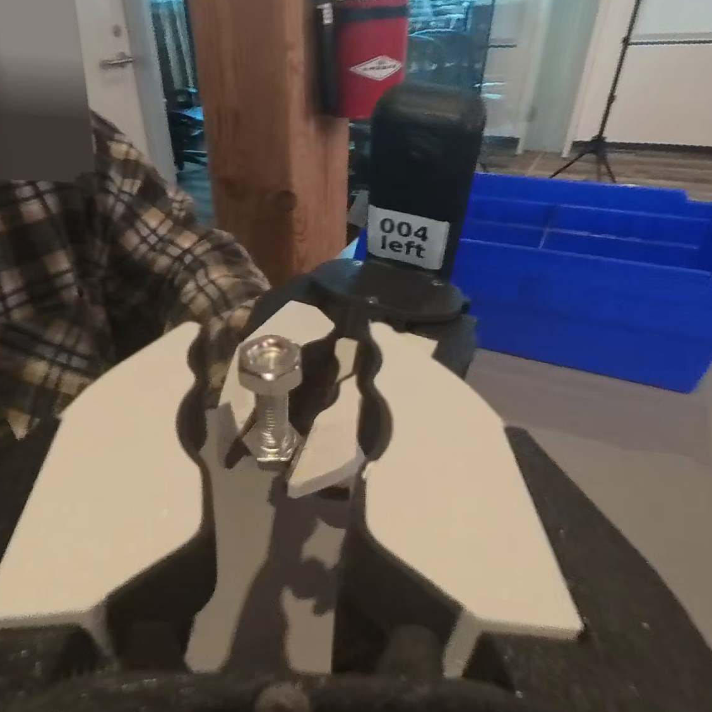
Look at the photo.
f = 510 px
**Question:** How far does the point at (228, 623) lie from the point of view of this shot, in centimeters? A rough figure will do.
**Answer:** About 25 cm

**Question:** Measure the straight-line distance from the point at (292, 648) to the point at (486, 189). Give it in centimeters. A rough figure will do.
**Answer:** About 51 cm

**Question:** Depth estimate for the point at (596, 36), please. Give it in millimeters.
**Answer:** About 3960 mm

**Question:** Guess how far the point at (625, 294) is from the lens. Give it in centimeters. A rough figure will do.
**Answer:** About 40 cm

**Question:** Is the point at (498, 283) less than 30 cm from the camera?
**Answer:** No

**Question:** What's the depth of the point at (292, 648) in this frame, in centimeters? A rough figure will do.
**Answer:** About 24 cm

